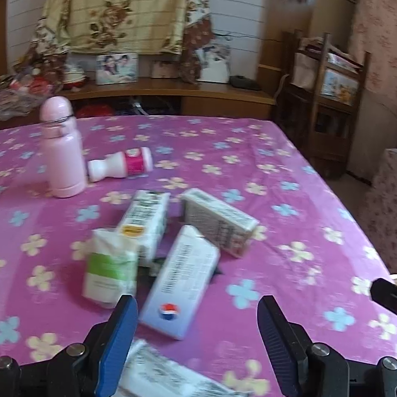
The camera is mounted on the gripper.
Need depth of the white-green printed carton near column 145, row 219 from the camera. Round it.

~30 centimetres

What's the depth to the long pale Pepsi-logo carton near column 181, row 281? Round it.

~25 centimetres

Which one is closer to the lens, the spot at pixel column 99, row 130 or the squashed green-white soft pack near column 110, row 269, in this image?

the squashed green-white soft pack near column 110, row 269

How do the spot at pixel column 130, row 58 and the spot at pixel column 4, row 208 compare, which is closer to the camera?

the spot at pixel column 4, row 208

Can you see whether the spot at pixel column 212, row 24 or the spot at pixel column 46, row 64 is farther from the camera?

the spot at pixel column 212, row 24

Distance of the spot at pixel column 348, row 317 from the lens? Round it.

~25 centimetres

Length of the straight line joining the long pale Pepsi-logo carton near column 181, row 281 and the squashed green-white soft pack near column 110, row 269? Round it.

~7 centimetres

